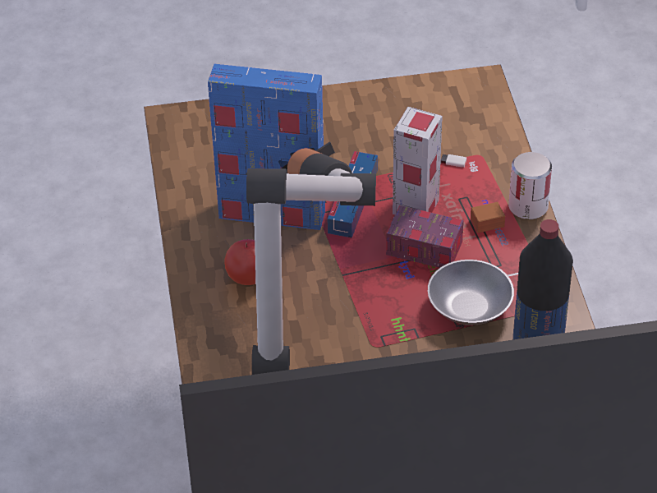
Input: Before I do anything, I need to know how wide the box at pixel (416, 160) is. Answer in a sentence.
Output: Edge to edge, the box at pixel (416, 160) spans 0.09 metres.
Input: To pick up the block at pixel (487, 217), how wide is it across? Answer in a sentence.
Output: A gripper closing on the block at pixel (487, 217) needs an opening of about 0.06 metres.
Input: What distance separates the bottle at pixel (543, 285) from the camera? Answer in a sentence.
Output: From the lens, the bottle at pixel (543, 285) is about 2.96 metres away.
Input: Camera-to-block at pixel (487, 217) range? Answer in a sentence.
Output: Relative to the camera, the block at pixel (487, 217) sits at a depth of 3.33 metres.
